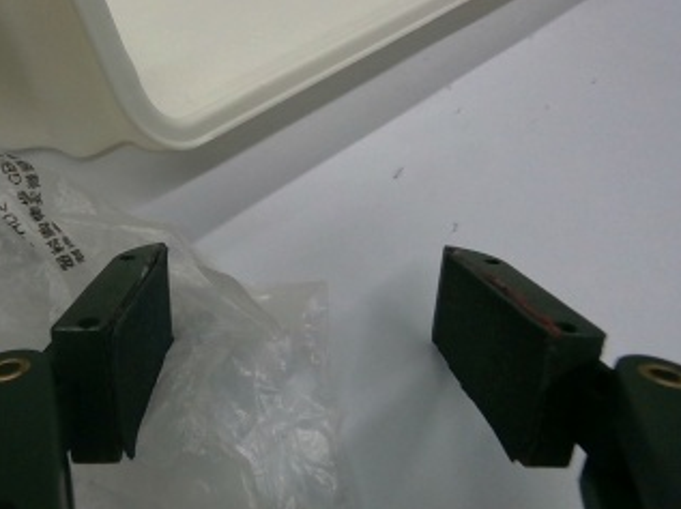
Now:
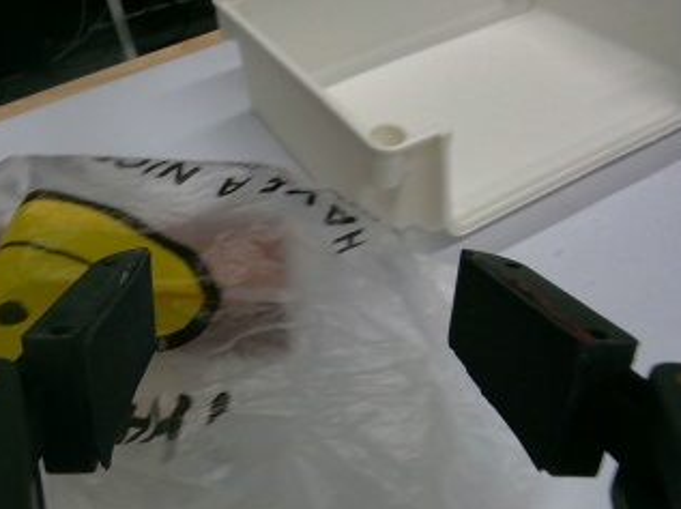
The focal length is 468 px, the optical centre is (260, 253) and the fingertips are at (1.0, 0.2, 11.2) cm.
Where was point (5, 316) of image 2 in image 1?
out of view
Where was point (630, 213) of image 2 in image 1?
[507, 95]
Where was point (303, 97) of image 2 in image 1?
out of view
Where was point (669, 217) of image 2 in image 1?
[564, 99]
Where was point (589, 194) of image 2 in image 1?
[440, 69]
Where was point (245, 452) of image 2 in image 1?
out of view
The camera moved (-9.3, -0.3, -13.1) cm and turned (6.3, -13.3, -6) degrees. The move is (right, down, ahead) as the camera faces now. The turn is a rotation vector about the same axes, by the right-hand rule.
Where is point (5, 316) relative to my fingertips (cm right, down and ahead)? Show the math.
Match in image 1: out of view, so can't triangulate
Depth: about 18.1 cm
Right of the camera = (x - centre x) * depth / focal length = (5 - 260) * 18.1 / 468 = -9.9 cm
Down from the camera = (y - centre y) * depth / focal length = (316 - 253) * 18.1 / 468 = 2.4 cm
From the fingertips = (right, down, depth) - fingertips = (-9.9, 2.4, 18.1) - (1.0, 0.2, 11.2) = (-10.9, 2.2, 6.9) cm
Between the fingers? no
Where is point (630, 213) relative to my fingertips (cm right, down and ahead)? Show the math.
Match in image 1: (507, 95)
Lens distortion: small
With the camera's turn undone = (507, 95) rotated by (-6.3, 13.3, 6) degrees = (673, 165)
Disparity in y = 165 - 213 = -48 px
Pixels from centre = 165 - 253 = -88 px
Depth = (focal length * move down - pixels from centre * move ahead) / disparity = (468 * (-0.3) - (-88) * (-13.1)) / (-48) = (-140.4 - 1152.8) / (-48) = -1293.2 / (-48) = 26.9 cm
Right of the camera: about 21.5 cm
Down from the camera: about -2.3 cm
From the fingertips = (right, down, depth) - fingertips = (21.5, -2.3, 26.9) - (1.0, 0.2, 11.2) = (20.5, -2.5, 15.7) cm
Between the fingers? no
